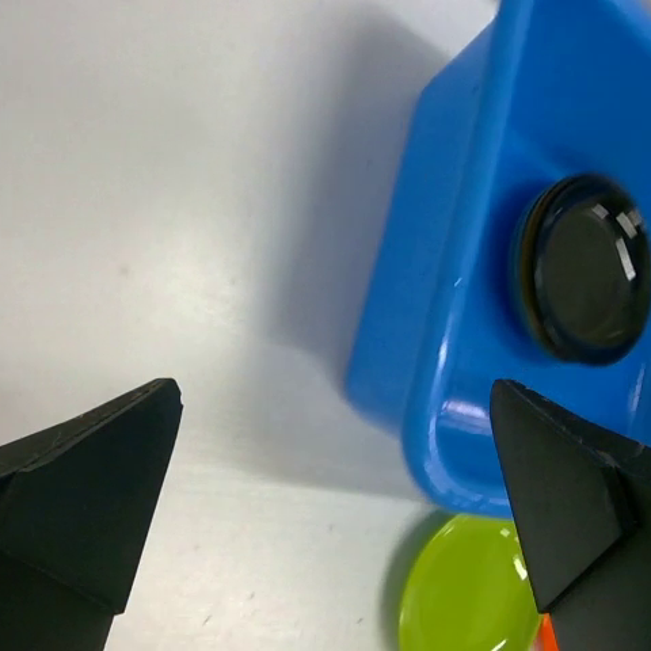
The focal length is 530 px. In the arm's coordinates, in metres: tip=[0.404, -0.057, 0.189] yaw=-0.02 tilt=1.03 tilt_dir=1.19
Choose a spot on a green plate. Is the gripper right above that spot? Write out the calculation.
Green plate: pixel (465, 600)
Going straight down, the gripper lands at: (193, 372)
Gap right in the picture ≈ 0.206 m
Gap up in the picture ≈ -0.180 m
Picture right, in the arm's axes = (cos(yaw), sin(yaw)) = (cos(-0.02), sin(-0.02)) = (1.000, -0.020)
Picture up, in the arm's axes = (-sin(yaw), cos(yaw)) = (0.020, 1.000)
Move = gap right · picture right + gap up · picture up = 0.206 · (1.000, -0.020) + (-0.180) · (0.020, 1.000) = (0.202, -0.184) m
Goal = tip + move = (0.404, -0.057) + (0.202, -0.184) = (0.606, -0.241) m
Length of the move = √(0.202² + (-0.184)²) = 0.273 m
Lined up (within 0.02 m)? 0.273 ≥ 0.02, so no
